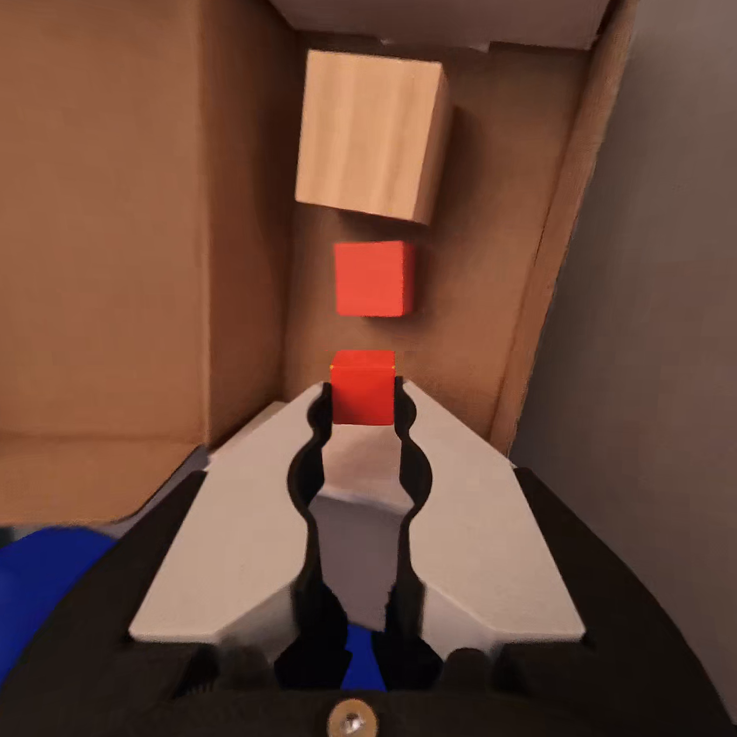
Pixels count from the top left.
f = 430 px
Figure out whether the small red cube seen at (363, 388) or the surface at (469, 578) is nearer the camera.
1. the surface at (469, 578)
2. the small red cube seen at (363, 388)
1
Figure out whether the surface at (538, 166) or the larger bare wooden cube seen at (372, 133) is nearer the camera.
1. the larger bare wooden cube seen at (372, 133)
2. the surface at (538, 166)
1
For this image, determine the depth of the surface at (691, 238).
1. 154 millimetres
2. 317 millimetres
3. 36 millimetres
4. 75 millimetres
1
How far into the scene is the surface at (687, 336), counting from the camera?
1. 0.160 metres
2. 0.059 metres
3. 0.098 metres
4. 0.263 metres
1
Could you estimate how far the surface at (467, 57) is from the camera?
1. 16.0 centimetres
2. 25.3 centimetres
1
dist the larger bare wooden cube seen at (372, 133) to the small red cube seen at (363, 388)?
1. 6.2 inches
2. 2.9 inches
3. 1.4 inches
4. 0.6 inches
2
